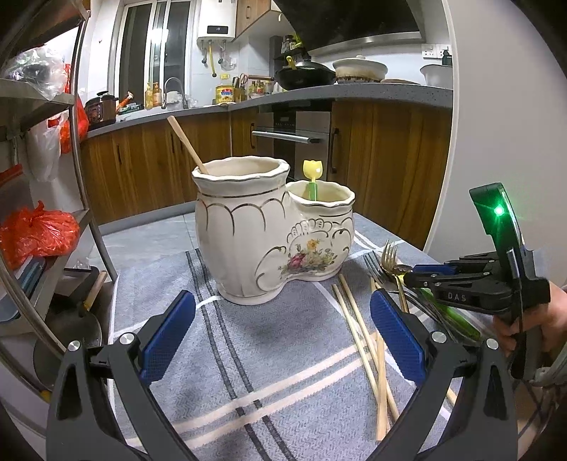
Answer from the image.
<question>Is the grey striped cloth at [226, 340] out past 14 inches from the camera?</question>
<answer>No.</answer>
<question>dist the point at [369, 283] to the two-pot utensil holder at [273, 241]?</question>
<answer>About 5.6 inches.</answer>
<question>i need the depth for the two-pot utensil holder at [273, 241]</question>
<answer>About 7.0 inches.</answer>
